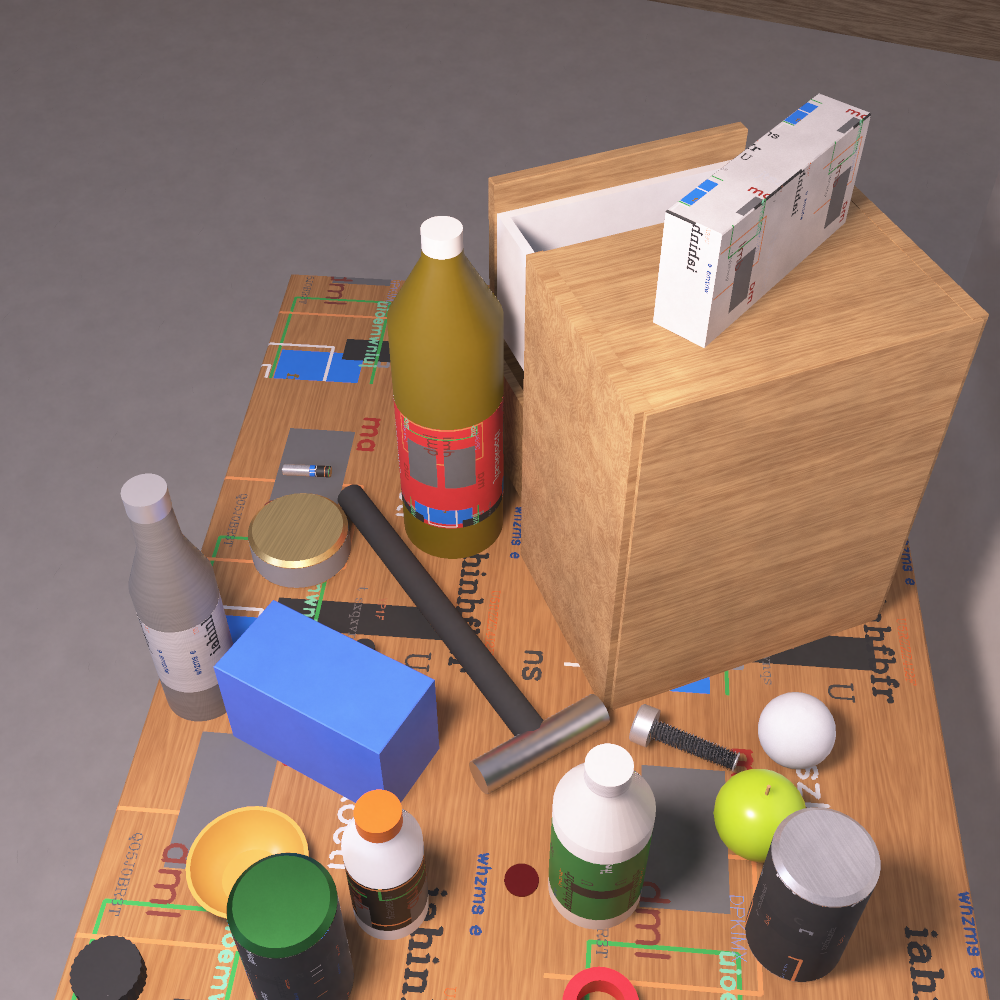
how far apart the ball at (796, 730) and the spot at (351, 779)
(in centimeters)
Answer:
They're about 32.3 centimetres apart.
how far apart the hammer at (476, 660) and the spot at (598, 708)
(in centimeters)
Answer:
They're about 10.3 centimetres apart.
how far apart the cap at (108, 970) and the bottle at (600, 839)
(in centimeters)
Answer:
They're about 33.7 centimetres apart.
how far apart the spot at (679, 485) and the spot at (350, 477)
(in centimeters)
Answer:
They're about 42.7 centimetres apart.
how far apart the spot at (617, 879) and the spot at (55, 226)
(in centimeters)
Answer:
They're about 244.5 centimetres apart.
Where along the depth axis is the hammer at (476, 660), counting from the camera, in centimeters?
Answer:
The camera is 98.3 centimetres from the hammer at (476, 660).
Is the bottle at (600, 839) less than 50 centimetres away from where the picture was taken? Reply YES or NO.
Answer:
NO
